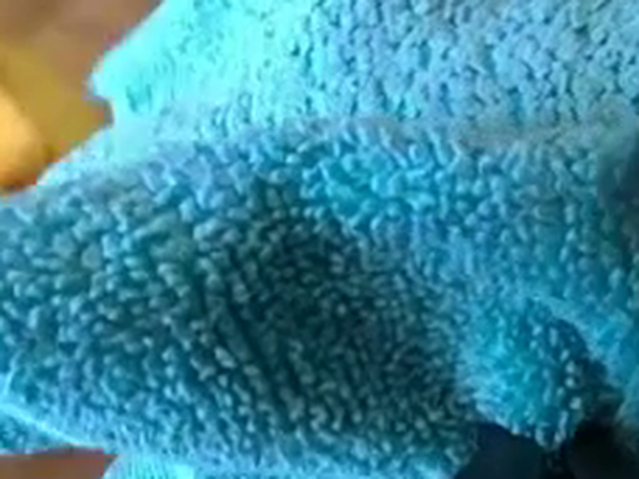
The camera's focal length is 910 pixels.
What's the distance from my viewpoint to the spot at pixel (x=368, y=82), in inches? 4.4
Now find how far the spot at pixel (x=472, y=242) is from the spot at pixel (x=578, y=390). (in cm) 2.1
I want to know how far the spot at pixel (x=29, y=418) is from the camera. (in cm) 10.2
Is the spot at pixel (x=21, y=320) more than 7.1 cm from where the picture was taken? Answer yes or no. yes
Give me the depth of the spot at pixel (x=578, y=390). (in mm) 98
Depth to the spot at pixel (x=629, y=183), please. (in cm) 9.5
